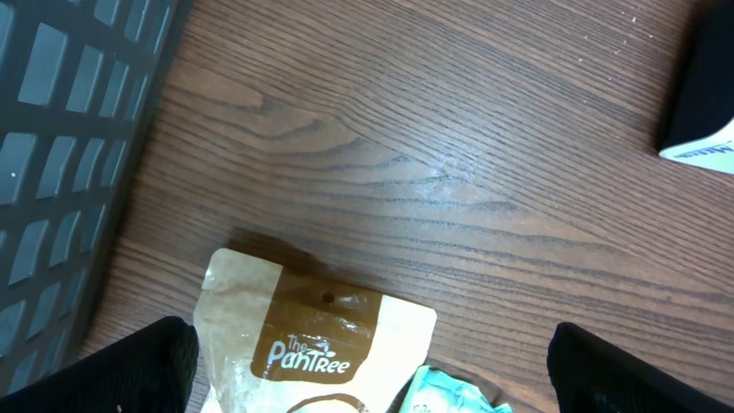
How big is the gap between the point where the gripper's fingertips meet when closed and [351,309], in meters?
0.148

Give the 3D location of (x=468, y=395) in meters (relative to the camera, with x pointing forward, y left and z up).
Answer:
(0.259, -0.069, -0.131)

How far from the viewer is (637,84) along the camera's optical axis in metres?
0.257

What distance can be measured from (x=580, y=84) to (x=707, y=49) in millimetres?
79

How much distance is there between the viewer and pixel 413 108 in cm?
24.9

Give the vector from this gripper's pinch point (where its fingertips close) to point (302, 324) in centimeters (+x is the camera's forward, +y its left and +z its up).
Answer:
(13.2, 4.0, -3.8)

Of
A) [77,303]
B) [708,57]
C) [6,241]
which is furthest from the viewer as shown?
[708,57]

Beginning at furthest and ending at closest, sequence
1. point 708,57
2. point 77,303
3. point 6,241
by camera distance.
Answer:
1. point 708,57
2. point 77,303
3. point 6,241

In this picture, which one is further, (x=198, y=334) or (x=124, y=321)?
(x=124, y=321)

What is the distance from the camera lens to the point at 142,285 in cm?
25.0

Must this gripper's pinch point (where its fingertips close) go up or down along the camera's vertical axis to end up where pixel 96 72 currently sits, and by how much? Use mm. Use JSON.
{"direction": "up", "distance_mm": 89}

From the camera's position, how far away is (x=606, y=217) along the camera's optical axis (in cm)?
26.5

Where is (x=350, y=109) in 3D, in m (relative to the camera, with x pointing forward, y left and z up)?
(0.247, 0.012, 0.065)

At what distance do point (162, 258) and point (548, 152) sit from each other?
274mm

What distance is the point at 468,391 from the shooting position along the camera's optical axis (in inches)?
10.25

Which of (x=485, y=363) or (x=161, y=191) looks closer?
(x=161, y=191)

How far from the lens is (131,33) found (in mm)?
165

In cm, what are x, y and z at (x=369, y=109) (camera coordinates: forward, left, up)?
(24.8, -0.1, 6.5)

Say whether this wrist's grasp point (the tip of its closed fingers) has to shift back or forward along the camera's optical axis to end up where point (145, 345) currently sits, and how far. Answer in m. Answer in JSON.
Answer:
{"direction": "back", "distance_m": 0.017}

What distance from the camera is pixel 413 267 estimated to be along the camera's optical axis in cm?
26.0

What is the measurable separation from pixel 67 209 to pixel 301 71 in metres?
0.149

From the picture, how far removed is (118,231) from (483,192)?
0.810 feet

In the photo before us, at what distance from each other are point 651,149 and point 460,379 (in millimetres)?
214

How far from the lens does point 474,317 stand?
0.876 feet

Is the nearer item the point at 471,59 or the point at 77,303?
the point at 77,303

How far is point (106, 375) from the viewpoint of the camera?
0.067 metres

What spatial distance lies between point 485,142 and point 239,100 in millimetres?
167
